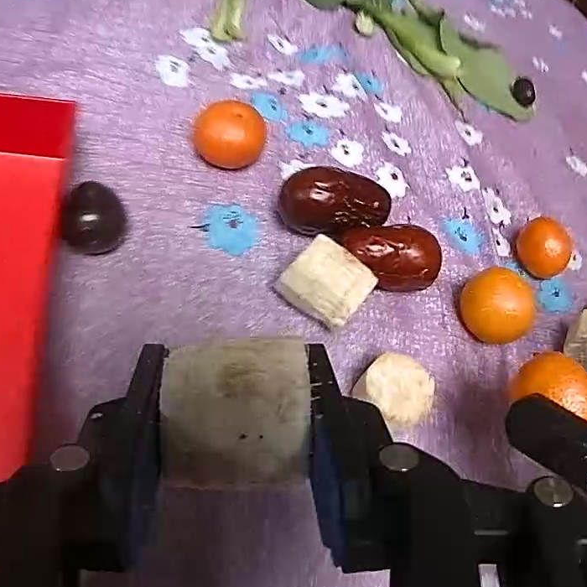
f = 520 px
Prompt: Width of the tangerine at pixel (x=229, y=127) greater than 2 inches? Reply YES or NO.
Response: NO.

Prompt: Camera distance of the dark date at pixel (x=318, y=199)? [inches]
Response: 8.2 inches.

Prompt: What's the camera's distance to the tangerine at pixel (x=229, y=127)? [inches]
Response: 8.9 inches.

